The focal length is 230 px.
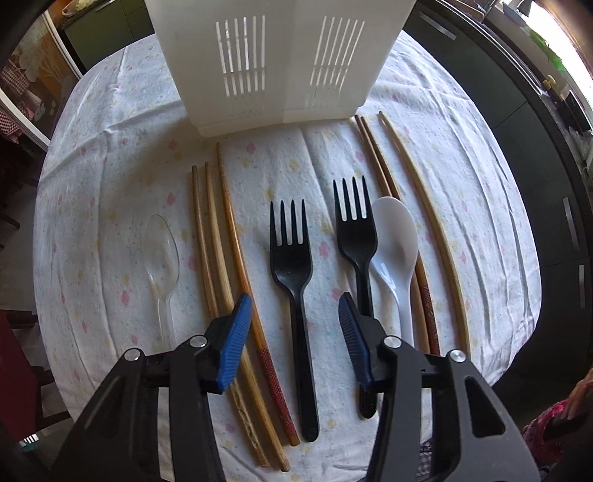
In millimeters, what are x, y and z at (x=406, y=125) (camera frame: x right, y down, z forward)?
(106, -112, 178)

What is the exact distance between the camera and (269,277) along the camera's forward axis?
0.457 feet

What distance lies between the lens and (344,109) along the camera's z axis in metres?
0.155

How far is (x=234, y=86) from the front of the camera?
11.0 centimetres

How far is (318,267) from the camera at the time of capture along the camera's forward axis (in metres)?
0.143

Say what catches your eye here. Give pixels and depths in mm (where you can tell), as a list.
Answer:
- white spoon [395, 245]: 146 mm
- white caddy [274, 59]: 96 mm
- black fork [293, 282]: 137 mm
- clear spoon [161, 256]
- cloth [111, 156]: 144 mm

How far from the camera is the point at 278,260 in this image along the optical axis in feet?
0.457

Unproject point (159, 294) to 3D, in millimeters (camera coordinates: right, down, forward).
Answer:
(-89, 34, 129)

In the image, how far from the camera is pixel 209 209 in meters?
0.142

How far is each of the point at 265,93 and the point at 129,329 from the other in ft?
0.605

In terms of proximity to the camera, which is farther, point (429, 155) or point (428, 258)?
point (429, 155)

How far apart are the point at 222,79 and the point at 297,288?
133 millimetres

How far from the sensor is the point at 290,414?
12.2cm

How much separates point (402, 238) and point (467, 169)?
5.21 inches

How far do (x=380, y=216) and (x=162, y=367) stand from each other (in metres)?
0.146

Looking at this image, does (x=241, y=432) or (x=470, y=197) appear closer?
(x=241, y=432)

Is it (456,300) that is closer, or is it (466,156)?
(456,300)

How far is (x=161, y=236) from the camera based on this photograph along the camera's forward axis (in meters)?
0.137
